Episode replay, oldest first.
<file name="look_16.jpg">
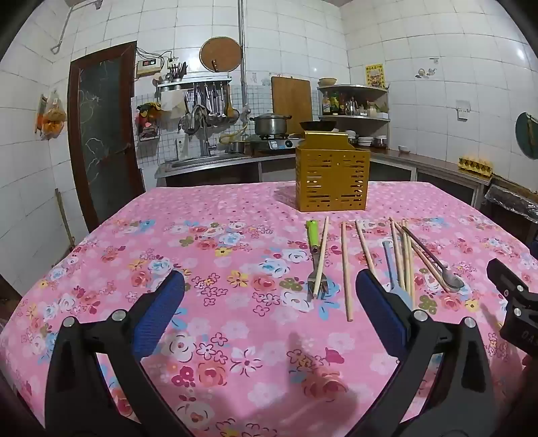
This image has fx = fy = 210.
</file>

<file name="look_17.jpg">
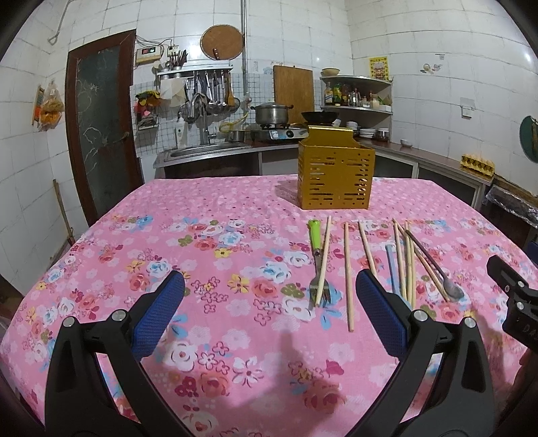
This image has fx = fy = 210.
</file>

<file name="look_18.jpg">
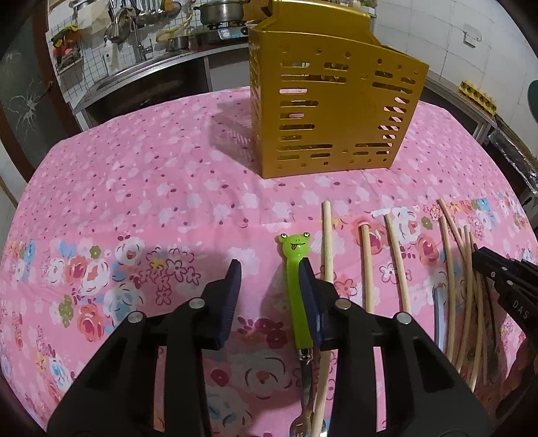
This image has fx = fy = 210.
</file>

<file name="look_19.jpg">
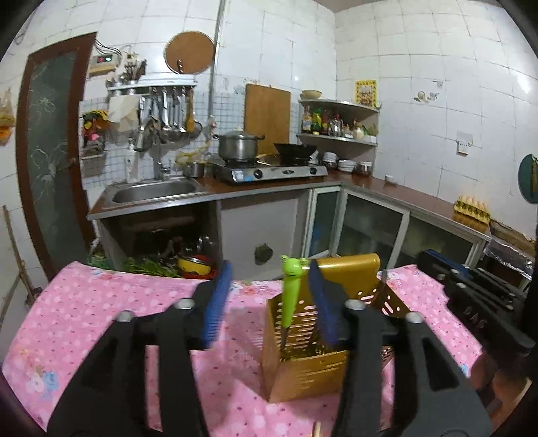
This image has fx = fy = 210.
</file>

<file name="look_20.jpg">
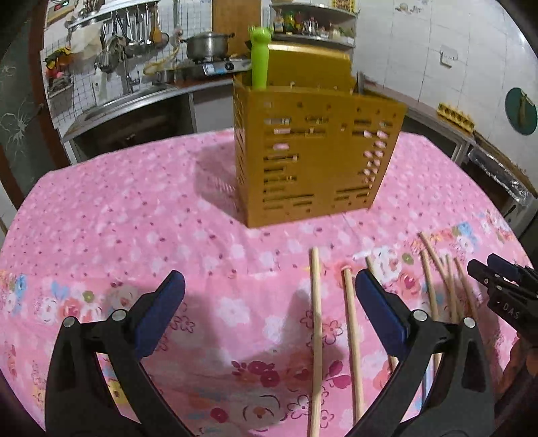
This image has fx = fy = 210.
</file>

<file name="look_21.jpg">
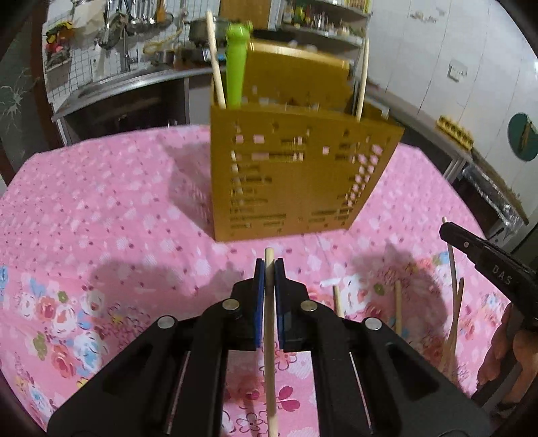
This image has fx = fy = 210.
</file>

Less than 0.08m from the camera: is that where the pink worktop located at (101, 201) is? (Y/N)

N

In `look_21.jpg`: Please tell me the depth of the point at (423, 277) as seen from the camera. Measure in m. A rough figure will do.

That's 0.2m.

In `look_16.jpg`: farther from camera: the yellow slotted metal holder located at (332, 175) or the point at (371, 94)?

The point at (371, 94) is more distant.

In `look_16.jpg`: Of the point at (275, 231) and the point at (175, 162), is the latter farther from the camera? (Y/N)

Y

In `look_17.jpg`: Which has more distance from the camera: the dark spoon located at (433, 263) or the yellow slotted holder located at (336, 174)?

The yellow slotted holder, by depth.

